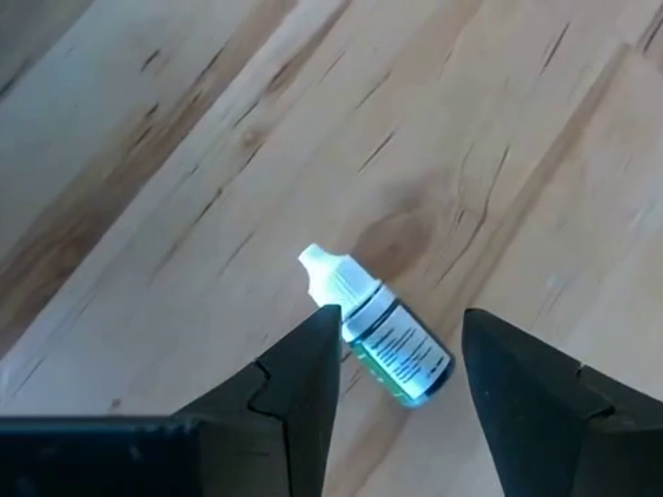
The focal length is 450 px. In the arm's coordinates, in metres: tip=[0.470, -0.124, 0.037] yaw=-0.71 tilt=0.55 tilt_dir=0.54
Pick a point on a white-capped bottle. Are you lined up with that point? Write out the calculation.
White-capped bottle: pixel (399, 351)
Spot straight below the gripper: (408, 329)
Error right in the image ≈ -0.002 m
Error up in the image ≈ -0.006 m
Image right, in the arm's axes = (cos(yaw), sin(yaw)) = (cos(-0.71), sin(-0.71)) = (0.758, -0.652)
Image up, in the arm's axes = (-sin(yaw), cos(yaw)) = (0.652, 0.758)
Move = error right × image right + error up × image up = -0.002 × (0.758, -0.652) + (-0.006) × (0.652, 0.758) = (-0.005, -0.003) m
Target = tip + move = (0.470, -0.124) + (-0.005, -0.003) = (0.465, -0.127) m
Distance to move = √((-0.005)² + (-0.003)²) = 0.006 m
Lined up (within 0.02 m)? 0.006 < 0.02, so yes
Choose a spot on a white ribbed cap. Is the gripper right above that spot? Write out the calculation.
White ribbed cap: pixel (344, 283)
Spot straight below the gripper: (408, 329)
Error right in the image ≈ -0.015 m
Error up in the image ≈ 0.012 m
Image right, in the arm's axes = (cos(yaw), sin(yaw)) = (cos(-0.71), sin(-0.71)) = (0.758, -0.652)
Image up, in the arm's axes = (-sin(yaw), cos(yaw)) = (0.652, 0.758)
Move = error right × image right + error up × image up = -0.015 × (0.758, -0.652) + 0.012 × (0.652, 0.758) = (-0.004, 0.019) m
Target = tip + move = (0.470, -0.124) + (-0.004, 0.019) = (0.466, -0.105) m
Distance to move = √((-0.004)² + 0.019²) = 0.019 m
Lined up (within 0.02 m)? 0.019 < 0.02, so yes
